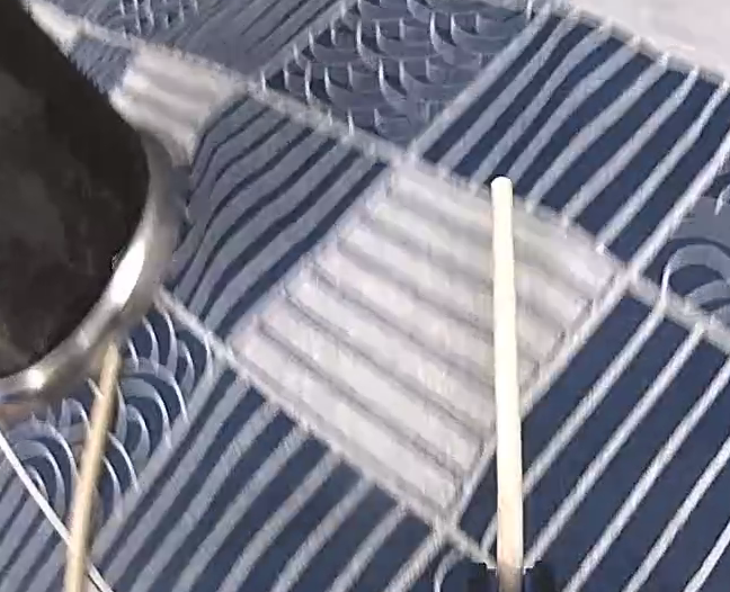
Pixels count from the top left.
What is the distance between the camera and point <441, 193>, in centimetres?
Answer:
19.1 cm.
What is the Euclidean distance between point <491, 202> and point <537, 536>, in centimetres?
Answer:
8.9 cm.
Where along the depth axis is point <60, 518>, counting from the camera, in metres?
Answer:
0.191 m.
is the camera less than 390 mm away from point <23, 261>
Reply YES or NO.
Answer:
YES.
